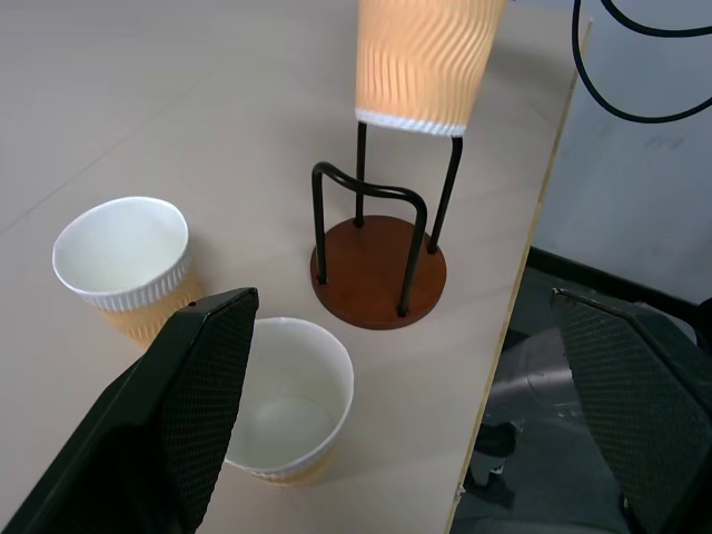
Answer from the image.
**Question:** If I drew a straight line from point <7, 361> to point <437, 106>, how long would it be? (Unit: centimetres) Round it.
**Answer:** The distance from point <7, 361> to point <437, 106> is 32 centimetres.

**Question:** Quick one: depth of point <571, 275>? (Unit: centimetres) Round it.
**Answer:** Measured from the camera, point <571, 275> is 121 centimetres away.

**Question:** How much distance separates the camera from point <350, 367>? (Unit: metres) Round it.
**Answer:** Looking through the camera, point <350, 367> is about 0.20 metres away.

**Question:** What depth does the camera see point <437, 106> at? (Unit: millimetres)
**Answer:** Point <437, 106> has a depth from the camera of 206 millimetres.

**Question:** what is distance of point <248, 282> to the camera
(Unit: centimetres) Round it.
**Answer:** Point <248, 282> has a depth from the camera of 34 centimetres.

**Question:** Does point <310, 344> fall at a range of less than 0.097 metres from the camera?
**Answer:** no

